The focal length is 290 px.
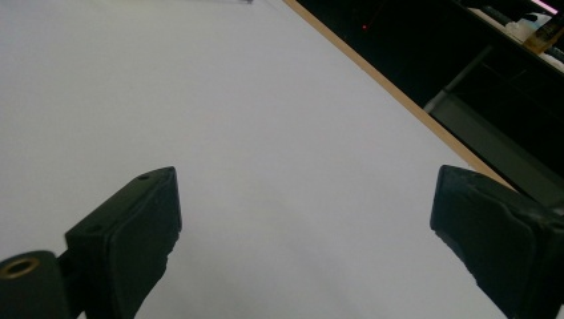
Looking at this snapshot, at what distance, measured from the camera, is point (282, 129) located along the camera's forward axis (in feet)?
0.855

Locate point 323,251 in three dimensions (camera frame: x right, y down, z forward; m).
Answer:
(0.029, 0.061, 0.193)

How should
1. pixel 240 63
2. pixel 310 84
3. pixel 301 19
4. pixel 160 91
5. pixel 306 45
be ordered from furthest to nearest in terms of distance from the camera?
pixel 301 19
pixel 306 45
pixel 310 84
pixel 240 63
pixel 160 91

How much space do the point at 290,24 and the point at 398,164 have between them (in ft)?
0.872

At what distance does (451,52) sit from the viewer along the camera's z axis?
1472 mm

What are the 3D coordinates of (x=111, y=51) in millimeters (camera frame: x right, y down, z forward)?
(-138, -89, 233)

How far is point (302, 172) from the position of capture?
23.5 cm

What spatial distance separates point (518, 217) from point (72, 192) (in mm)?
185

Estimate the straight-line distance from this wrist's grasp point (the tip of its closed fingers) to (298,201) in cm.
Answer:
10.3

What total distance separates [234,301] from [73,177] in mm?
110

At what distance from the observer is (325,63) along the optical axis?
1.290 feet

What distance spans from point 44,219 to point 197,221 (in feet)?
0.237

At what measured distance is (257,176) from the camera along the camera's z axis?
0.212 metres

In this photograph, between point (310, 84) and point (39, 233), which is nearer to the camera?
point (39, 233)

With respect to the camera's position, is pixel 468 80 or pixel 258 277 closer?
pixel 258 277

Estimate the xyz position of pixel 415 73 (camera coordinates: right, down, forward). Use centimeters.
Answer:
(76.9, -49.5, 163.7)

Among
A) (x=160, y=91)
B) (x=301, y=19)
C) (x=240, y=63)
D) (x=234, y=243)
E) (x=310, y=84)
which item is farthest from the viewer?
(x=301, y=19)

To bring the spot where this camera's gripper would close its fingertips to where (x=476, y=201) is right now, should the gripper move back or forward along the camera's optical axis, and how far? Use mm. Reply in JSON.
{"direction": "back", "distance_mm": 37}

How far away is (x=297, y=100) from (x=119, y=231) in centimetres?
26.0

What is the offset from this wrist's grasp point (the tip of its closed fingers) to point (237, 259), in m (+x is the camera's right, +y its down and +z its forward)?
(-0.034, 0.049, 0.052)

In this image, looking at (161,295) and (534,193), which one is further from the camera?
(534,193)

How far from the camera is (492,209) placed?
0.229ft

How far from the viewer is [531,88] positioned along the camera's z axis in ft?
4.416

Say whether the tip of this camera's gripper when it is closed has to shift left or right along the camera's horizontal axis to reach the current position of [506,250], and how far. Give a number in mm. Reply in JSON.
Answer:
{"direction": "right", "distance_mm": 43}

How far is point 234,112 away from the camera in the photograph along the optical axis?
248 mm

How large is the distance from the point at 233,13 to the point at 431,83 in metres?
1.505

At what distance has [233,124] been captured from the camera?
23.7 centimetres
